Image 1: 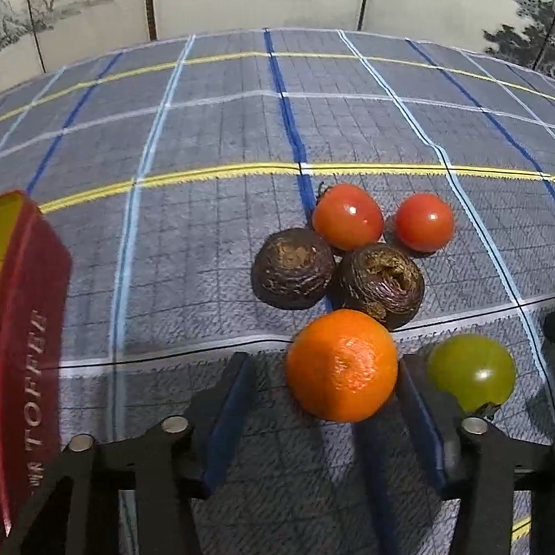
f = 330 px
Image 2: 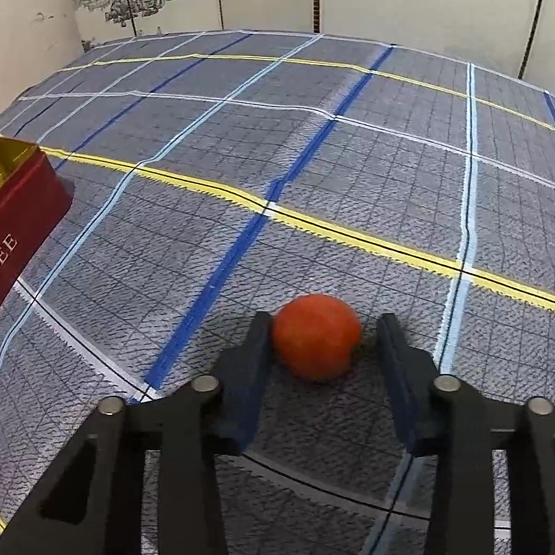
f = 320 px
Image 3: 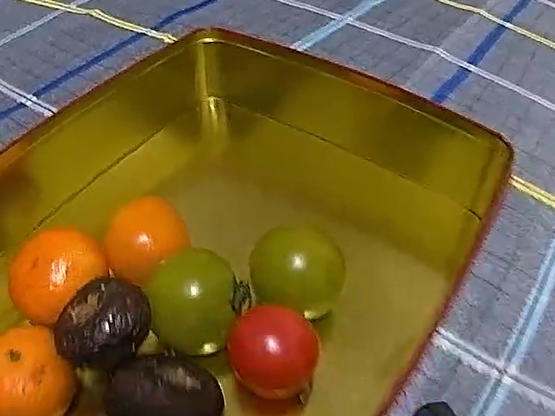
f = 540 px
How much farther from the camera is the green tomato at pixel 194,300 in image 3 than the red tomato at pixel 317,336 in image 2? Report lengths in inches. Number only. 3.1
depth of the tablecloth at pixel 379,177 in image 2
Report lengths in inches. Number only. 7.4
